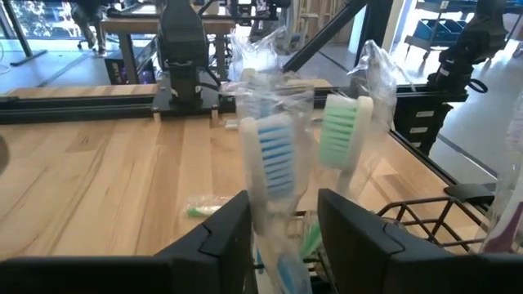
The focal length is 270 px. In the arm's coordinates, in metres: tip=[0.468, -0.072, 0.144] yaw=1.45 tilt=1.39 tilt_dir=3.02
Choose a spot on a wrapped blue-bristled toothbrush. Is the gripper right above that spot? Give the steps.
Wrapped blue-bristled toothbrush: pixel (274, 163)
Where the gripper would land: (287, 195)
Offset right in the picture ≈ -0.006 m
Offset up in the picture ≈ 0.001 m
Picture right, in the arm's axes = (cos(yaw), sin(yaw)) = (cos(1.45), sin(1.45)) = (0.121, 0.993)
Picture up, in the arm's axes = (-sin(yaw), cos(yaw)) = (-0.993, 0.121)
Move = offset right × picture right + offset up × picture up = -0.006 × (0.121, 0.993) + 0.001 × (-0.993, 0.121) = (-0.002, -0.006) m
Goal = tip + move = (0.468, -0.072) + (-0.002, -0.006) = (0.466, -0.078) m
Length of the move = √((-0.002)² + (-0.006)²) = 0.006 m
Lined up (within 0.02 m)? 0.006 < 0.02, so yes
